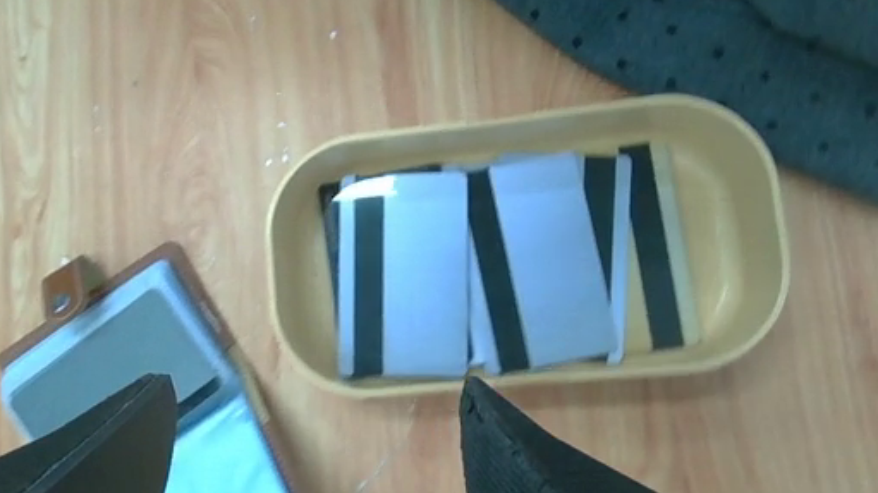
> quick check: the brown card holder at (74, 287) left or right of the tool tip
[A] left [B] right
[A] left
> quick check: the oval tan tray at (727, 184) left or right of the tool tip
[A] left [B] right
[B] right
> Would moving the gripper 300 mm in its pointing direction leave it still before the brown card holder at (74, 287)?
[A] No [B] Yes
[A] No
